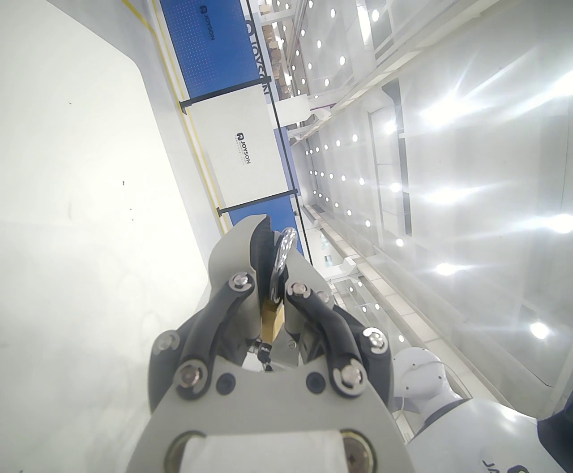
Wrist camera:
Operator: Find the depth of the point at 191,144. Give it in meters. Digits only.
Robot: 2.79
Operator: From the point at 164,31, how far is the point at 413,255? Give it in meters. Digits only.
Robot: 6.26
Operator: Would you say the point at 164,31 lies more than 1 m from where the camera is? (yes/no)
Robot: Yes
